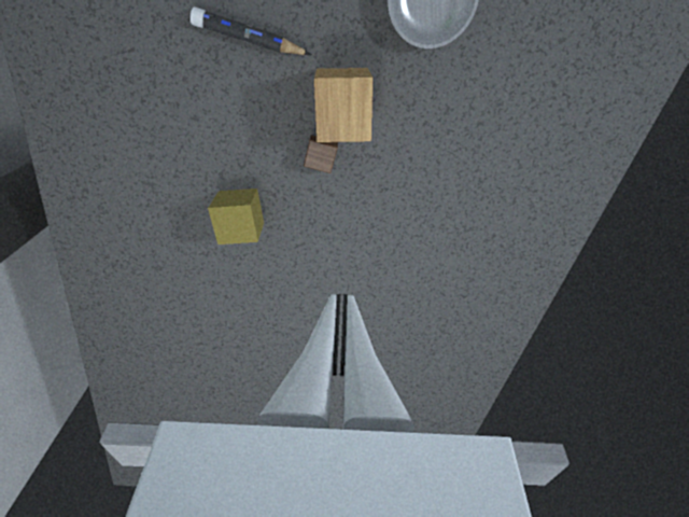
Tell me which of the block seen at 343,105 and the cube seen at 237,215 is more distant from the lens. Tell me briefly.
=> The cube is the more distant one.
For this image, determine the depth of point 562,387. Tell me briefly.
=> Estimated at 187.1 cm.
Depth to the marker seen at 243,32, please. Tell me briefly.
=> Somewhere near 38.1 cm.
Can you tell how far point 678,68 is from the camera? Tell me briefly.
=> 42.0 cm or so.
Depth of point 85,404 from the viewer? Tell me briefly.
=> Around 186.9 cm.
What's the range from the camera to point 12,17? Tell me briefly.
=> It's about 38.4 cm away.
Guess how far point 171,122 is from the lens. Tell me briefly.
=> Roughly 43.9 cm from the viewpoint.
Estimate depth: point 515,430. Tell me briefly.
=> Close to 204.4 cm.
